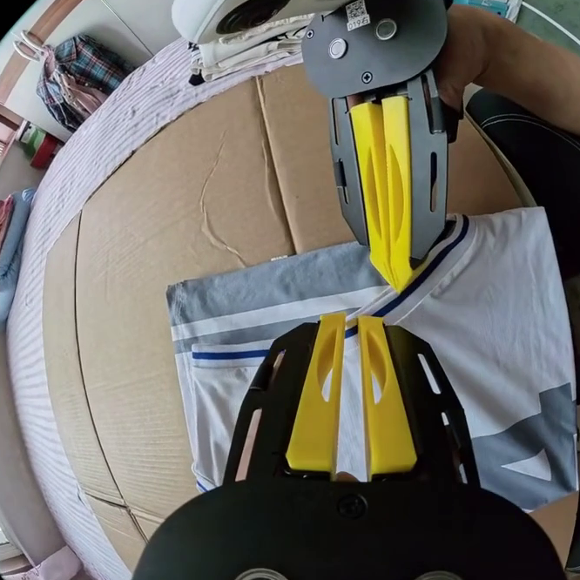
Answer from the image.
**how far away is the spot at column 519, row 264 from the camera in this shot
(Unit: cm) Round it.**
I'd say 25cm.

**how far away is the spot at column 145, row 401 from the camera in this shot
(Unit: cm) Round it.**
I'd say 42cm.

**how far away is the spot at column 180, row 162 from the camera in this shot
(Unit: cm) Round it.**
I'd say 58cm.

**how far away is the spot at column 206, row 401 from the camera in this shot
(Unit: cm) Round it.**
I'd say 36cm.

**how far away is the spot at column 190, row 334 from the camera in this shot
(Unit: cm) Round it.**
I'd say 41cm.

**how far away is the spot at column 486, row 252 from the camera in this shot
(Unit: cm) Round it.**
I'd say 26cm.

